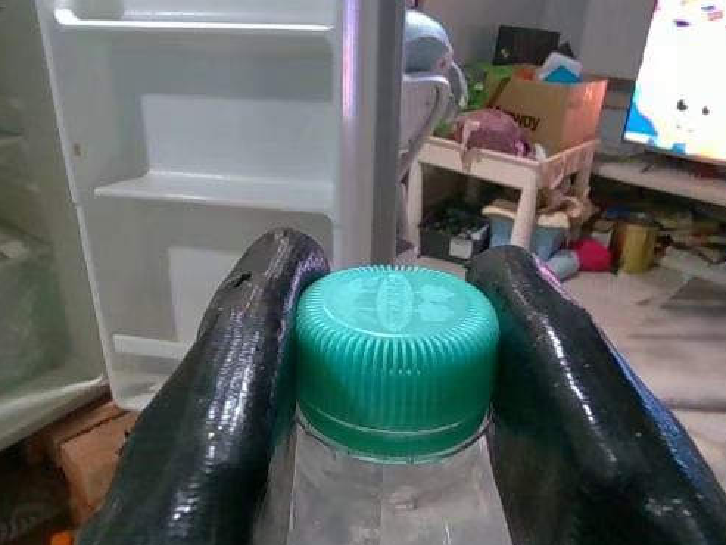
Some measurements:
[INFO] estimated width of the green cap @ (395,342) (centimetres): 2.7
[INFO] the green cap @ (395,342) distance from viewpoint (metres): 0.075
